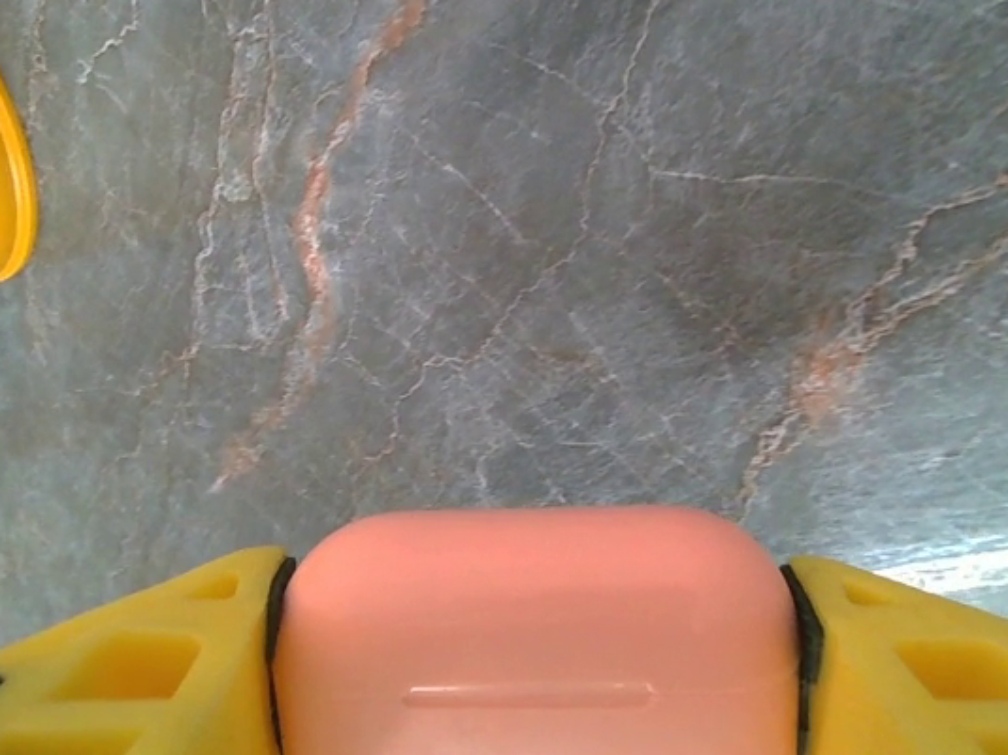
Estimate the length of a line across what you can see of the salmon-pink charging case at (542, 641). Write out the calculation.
Real size ~ 5.1 cm
Opposite edges: (279, 641), (796, 641)
Size in pixels = 796 - 279 = 517 px
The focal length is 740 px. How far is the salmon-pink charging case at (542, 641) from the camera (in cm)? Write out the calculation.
Depth = focal length * real size / size in pixels = 740 * 5.1 / 517 = 7.3 cm
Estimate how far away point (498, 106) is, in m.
0.13
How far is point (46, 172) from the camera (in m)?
0.21
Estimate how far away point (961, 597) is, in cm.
12.4
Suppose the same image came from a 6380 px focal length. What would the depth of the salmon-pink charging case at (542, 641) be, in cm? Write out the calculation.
Depth = focal length * real size / size in pixels = 6380 * 5.1 / 517 = 62.9 cm
